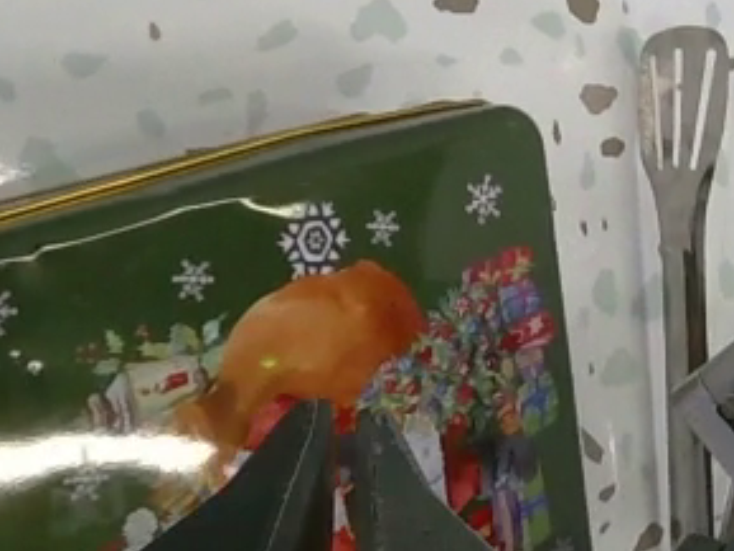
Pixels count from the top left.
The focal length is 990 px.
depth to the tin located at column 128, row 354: 20.5 centimetres
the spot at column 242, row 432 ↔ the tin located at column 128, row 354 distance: 3.3 centimetres
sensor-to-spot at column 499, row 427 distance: 26.4 centimetres
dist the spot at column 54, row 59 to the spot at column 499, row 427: 15.3 centimetres
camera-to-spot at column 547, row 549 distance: 28.1 centimetres
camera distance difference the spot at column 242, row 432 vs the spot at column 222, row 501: 11.8 centimetres
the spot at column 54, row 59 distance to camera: 26.2 centimetres
